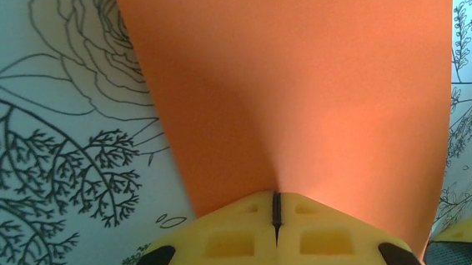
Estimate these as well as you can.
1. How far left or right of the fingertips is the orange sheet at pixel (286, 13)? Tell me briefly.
Maybe 0.2 centimetres right.
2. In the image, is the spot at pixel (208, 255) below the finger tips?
Yes.
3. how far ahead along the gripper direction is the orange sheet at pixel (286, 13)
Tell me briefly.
Approximately 0.6 centimetres.
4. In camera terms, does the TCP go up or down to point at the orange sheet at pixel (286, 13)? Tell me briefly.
Up, toward the orange sheet at pixel (286, 13).
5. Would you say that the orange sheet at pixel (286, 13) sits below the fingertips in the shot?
No.
